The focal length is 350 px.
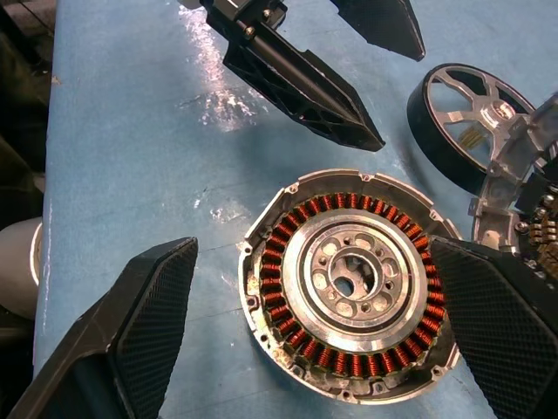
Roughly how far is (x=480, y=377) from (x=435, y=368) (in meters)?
0.05

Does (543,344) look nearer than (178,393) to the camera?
Yes

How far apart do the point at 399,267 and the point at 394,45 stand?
12.2 centimetres

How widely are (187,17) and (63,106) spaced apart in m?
0.12

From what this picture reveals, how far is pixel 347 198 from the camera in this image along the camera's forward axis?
161 millimetres

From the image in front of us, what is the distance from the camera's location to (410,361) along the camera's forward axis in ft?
0.42

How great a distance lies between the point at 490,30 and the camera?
26.4 cm

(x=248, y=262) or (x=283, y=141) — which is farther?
(x=283, y=141)

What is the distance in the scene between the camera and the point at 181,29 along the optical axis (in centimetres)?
25.7

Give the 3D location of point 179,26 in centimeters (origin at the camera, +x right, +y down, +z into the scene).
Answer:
(-7.2, -13.9, 25.8)

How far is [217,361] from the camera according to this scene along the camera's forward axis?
0.15 metres

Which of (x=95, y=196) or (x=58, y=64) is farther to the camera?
(x=58, y=64)

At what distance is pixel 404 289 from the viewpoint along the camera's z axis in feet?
0.46

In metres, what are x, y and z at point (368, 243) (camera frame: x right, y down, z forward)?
(0.041, 0.015, 0.150)

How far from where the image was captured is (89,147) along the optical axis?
0.671 ft

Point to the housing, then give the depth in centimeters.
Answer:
[353, 283], 14.5 centimeters

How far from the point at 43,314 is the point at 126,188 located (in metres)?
0.07

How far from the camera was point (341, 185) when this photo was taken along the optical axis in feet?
0.53
